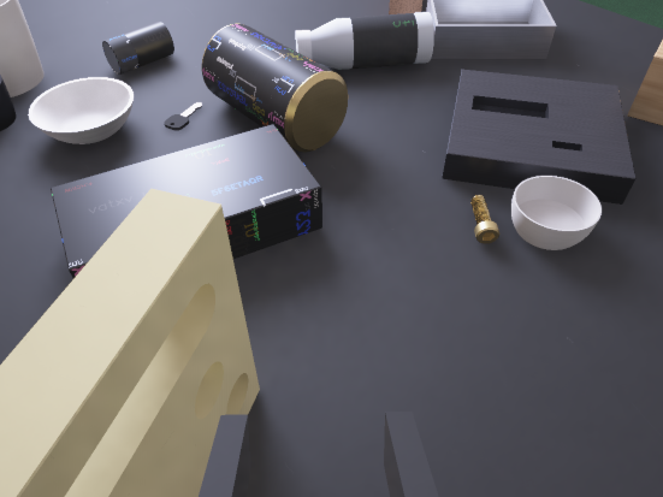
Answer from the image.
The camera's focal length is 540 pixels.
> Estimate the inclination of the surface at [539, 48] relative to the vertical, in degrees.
0°
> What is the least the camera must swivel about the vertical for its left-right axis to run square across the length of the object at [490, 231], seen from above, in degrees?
0°
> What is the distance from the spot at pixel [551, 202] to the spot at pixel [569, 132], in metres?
0.067 meters
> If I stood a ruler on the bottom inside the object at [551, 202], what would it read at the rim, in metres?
0.018 meters
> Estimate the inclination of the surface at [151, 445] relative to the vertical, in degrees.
0°
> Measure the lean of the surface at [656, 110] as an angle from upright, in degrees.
0°
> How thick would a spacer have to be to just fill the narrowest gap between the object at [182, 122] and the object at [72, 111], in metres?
0.029 meters
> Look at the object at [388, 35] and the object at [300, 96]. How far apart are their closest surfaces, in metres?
0.030 meters
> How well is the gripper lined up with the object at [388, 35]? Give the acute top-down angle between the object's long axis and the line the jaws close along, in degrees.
5°
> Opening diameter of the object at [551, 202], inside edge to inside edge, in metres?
0.054 meters
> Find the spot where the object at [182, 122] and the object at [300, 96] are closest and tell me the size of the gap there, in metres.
0.016 meters
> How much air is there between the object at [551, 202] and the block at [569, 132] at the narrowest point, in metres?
0.010 meters
